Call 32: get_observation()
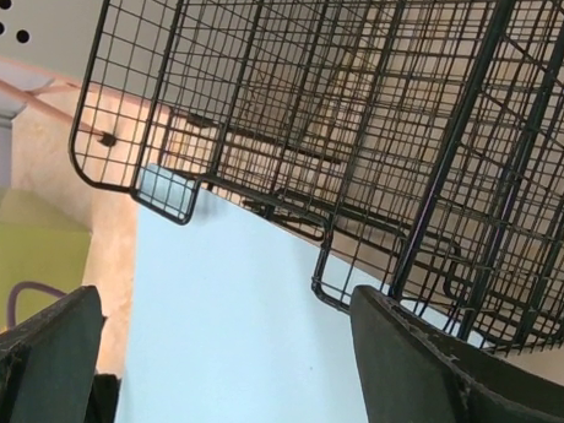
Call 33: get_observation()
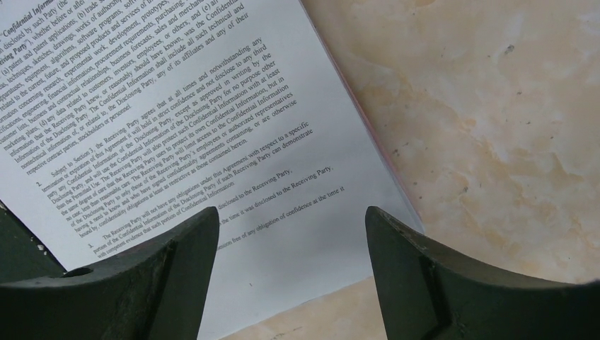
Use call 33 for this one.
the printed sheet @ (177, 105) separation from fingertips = 0.090 m
